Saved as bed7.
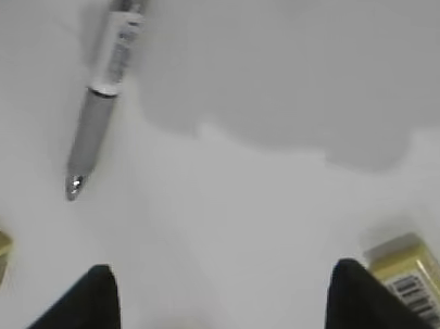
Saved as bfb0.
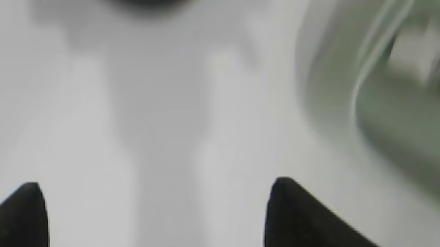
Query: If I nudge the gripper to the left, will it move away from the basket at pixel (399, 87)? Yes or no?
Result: yes
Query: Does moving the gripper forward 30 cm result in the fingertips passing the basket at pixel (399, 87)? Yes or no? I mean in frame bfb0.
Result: yes
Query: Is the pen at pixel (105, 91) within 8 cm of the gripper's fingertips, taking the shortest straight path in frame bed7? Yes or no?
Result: no
